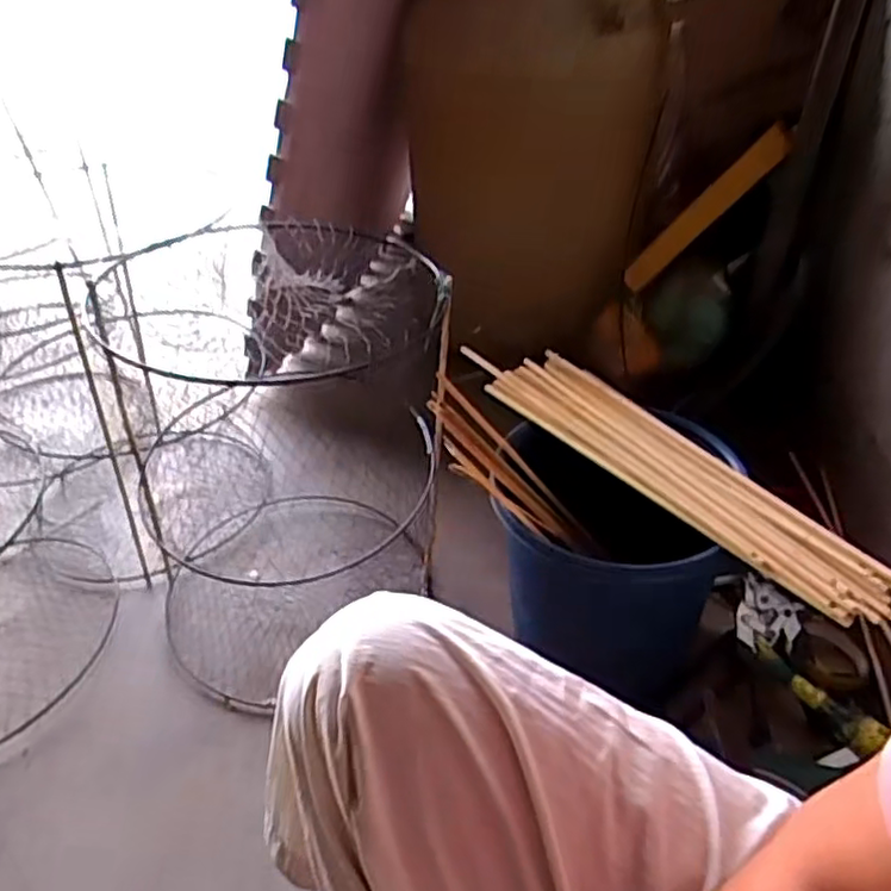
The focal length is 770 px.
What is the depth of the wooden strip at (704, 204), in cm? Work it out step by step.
Edge pixels: (626, 287), (789, 131)
Physical size ≈ 33.4 cm
Size in the image = sqrt((789 - 626)^2 + (287 - 131)^2) = 226 px
Depth = focal length * physical size / size in the image = 770 * 33.4 / 226 = 113.8 cm
